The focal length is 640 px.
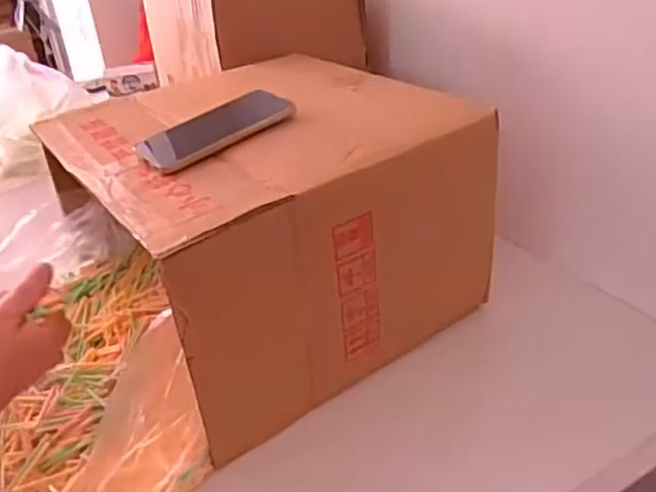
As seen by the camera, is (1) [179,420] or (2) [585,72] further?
(2) [585,72]

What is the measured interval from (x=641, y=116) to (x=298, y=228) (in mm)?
458

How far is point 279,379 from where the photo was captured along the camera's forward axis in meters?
0.62

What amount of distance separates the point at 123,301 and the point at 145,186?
0.799 ft

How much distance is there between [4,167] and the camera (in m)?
1.24

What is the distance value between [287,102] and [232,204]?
7.50 inches

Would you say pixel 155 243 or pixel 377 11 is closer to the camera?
pixel 155 243

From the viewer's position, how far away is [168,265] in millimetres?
494

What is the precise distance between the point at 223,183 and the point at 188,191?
31mm

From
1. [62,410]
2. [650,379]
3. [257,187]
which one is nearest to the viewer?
[257,187]

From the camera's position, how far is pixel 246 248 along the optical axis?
0.54m

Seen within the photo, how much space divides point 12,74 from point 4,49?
14.3 centimetres

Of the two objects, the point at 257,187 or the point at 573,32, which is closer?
the point at 257,187

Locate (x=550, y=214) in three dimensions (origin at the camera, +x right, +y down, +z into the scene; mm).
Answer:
(310, -44, 885)

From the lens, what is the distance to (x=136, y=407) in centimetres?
54.0

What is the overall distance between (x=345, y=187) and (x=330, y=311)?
0.426 ft

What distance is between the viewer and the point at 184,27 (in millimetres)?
1028

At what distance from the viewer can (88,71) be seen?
90.17 inches

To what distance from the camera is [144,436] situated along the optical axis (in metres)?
0.55

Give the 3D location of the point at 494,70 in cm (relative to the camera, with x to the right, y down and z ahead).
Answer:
(23.5, -24.8, 89.8)

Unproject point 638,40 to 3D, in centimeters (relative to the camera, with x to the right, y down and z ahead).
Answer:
(35.6, -23.5, 73.0)

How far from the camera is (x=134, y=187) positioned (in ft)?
1.95

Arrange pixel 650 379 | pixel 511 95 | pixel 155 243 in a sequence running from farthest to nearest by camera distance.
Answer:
pixel 511 95
pixel 650 379
pixel 155 243
